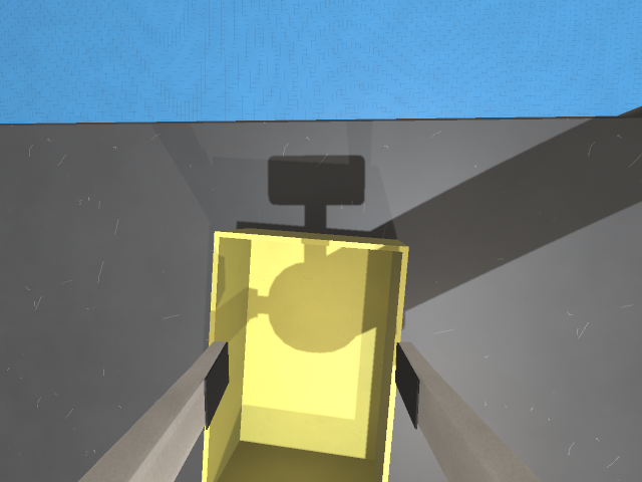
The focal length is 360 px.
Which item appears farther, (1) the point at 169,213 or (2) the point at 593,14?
(2) the point at 593,14

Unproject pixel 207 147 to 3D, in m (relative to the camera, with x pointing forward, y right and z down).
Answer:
(0.255, -0.081, -0.067)

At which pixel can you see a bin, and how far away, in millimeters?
(305, 355), 253 millimeters

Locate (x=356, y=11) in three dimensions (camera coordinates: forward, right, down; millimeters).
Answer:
(912, 90, -581)

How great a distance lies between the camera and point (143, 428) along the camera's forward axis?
10.1 centimetres

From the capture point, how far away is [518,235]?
234 millimetres

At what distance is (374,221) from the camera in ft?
0.803

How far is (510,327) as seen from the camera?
23.9cm

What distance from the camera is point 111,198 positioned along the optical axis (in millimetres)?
266

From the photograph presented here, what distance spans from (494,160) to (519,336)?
11.7 cm

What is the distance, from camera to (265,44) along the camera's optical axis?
0.944m

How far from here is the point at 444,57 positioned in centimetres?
89.4

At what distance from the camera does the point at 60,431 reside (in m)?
0.284

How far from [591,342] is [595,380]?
0.98 inches

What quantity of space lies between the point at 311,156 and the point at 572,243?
0.587 ft

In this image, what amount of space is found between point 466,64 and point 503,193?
0.807 metres

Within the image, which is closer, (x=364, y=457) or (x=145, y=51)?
(x=364, y=457)
